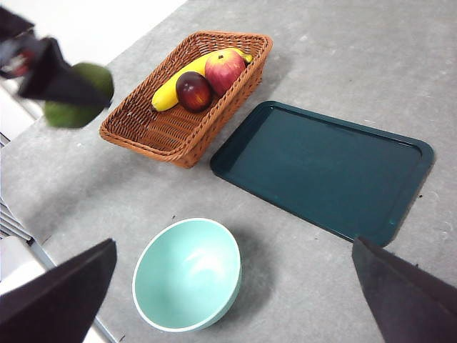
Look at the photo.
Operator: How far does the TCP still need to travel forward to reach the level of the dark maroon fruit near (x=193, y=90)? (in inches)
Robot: ~17.0 inches
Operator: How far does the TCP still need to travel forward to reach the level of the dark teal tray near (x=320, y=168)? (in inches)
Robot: ~11.6 inches
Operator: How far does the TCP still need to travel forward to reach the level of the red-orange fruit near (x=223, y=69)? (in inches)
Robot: ~17.3 inches
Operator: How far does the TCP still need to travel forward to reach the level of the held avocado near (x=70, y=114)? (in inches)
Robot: ~9.7 inches
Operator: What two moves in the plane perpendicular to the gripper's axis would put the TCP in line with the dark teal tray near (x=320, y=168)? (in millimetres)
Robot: 115 millimetres to the right, 80 millimetres down
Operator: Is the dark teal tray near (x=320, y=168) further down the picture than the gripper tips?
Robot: no
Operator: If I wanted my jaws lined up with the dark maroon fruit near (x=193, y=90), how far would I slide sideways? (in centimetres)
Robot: 6.7 centimetres to the left
